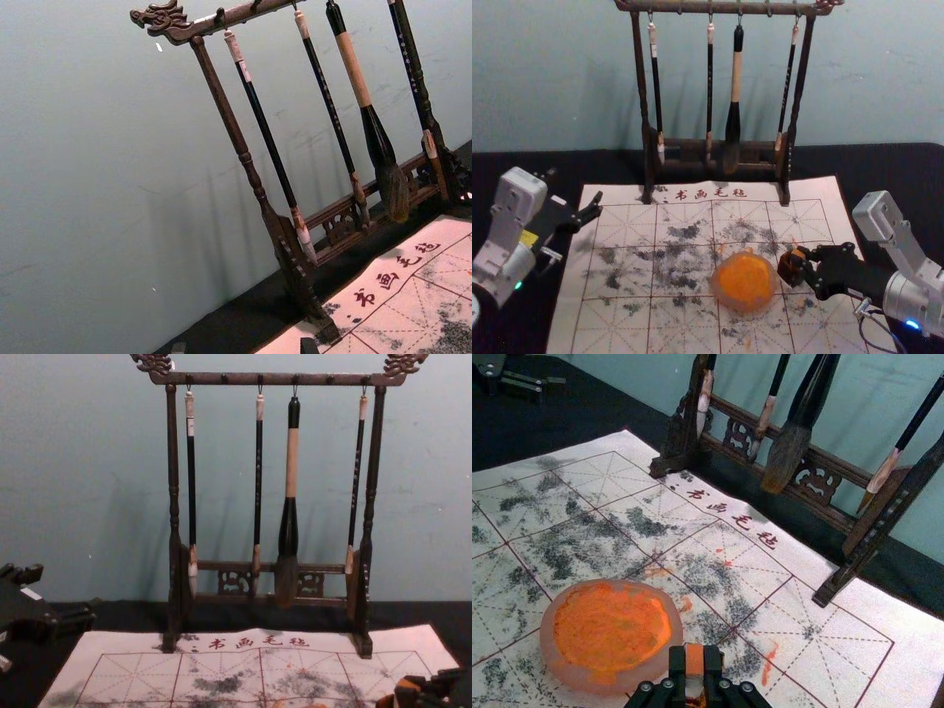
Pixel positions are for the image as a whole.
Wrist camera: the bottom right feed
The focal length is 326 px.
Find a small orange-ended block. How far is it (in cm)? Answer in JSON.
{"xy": [695, 662], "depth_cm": 15.1}
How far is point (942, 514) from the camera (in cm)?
35.1
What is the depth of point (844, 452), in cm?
39.7
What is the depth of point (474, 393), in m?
0.538
